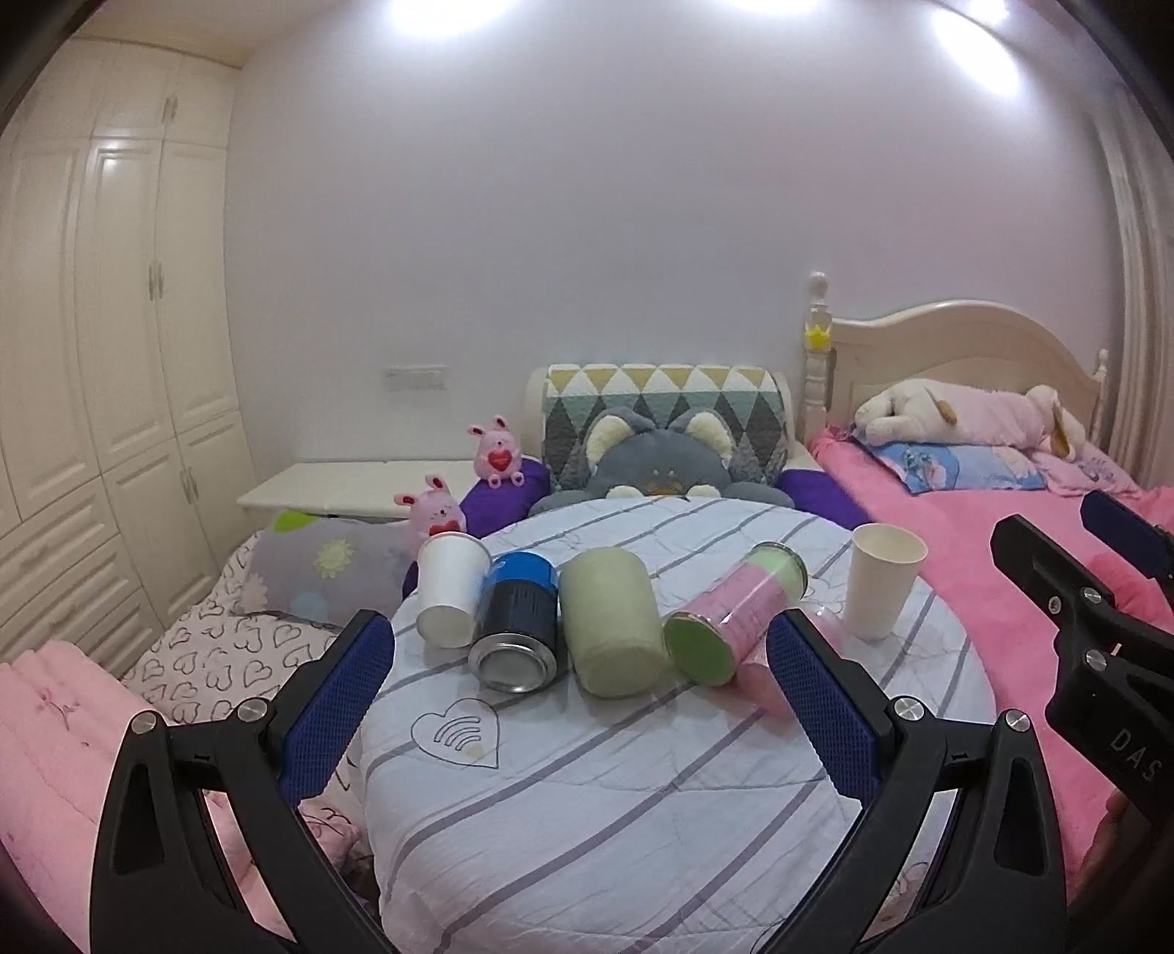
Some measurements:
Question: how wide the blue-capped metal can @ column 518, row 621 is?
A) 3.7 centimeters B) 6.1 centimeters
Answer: B

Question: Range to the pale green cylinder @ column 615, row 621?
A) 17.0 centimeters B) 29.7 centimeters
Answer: B

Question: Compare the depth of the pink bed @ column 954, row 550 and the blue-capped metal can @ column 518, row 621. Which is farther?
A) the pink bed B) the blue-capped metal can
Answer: A

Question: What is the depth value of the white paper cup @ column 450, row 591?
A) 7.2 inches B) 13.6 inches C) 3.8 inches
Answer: B

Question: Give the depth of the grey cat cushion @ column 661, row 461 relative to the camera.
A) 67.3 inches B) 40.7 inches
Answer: B

